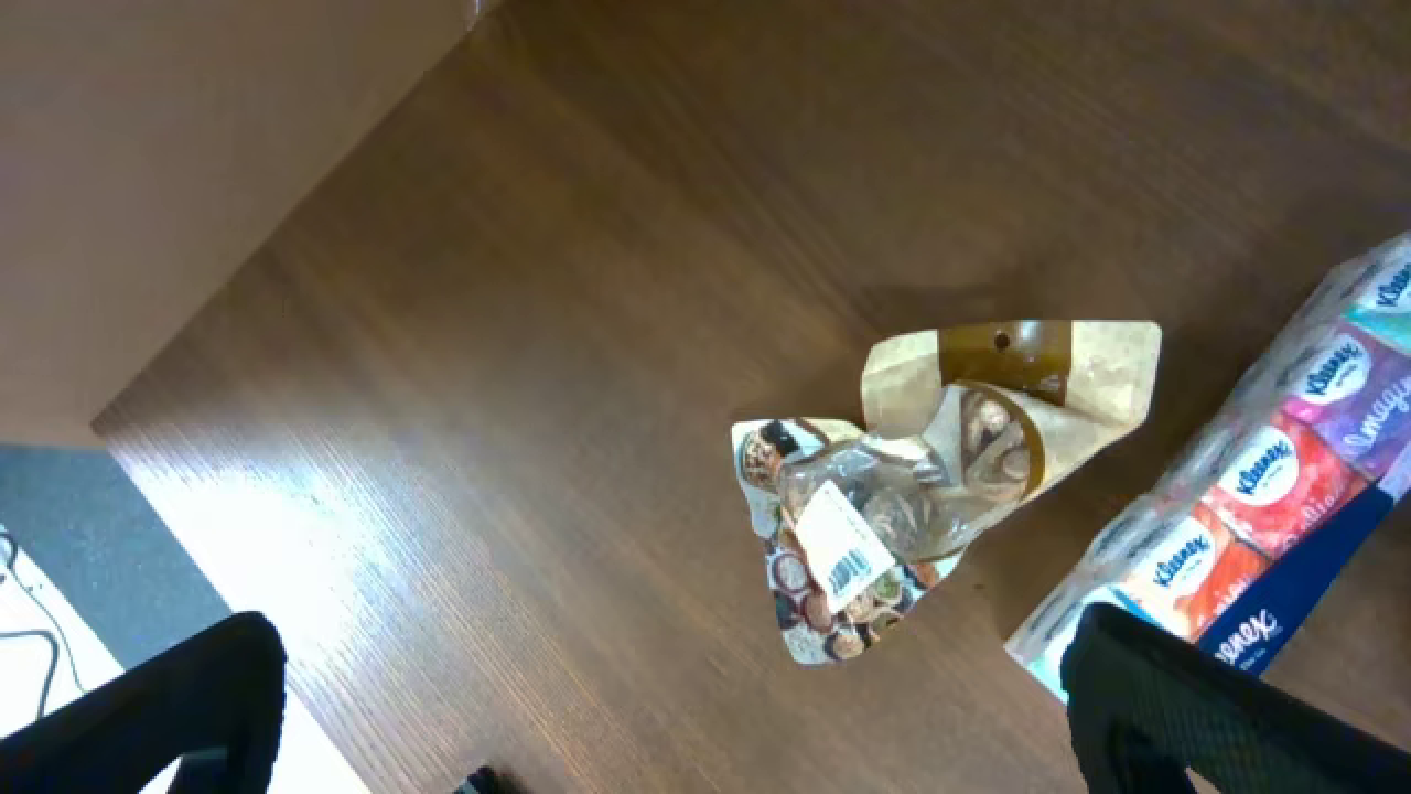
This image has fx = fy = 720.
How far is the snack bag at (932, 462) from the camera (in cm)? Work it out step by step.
Actual size ~ 20.5 cm
Edge pixels: (765, 557), (1159, 335)
Size in pixels = sqrt((1159 - 765)**2 + (557 - 335)**2) = 452 px
Depth = focal length * actual size / size in pixels = 720 * 20.5 / 452 = 32.7 cm
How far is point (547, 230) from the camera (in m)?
0.46
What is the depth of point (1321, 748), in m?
0.06
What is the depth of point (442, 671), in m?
0.41
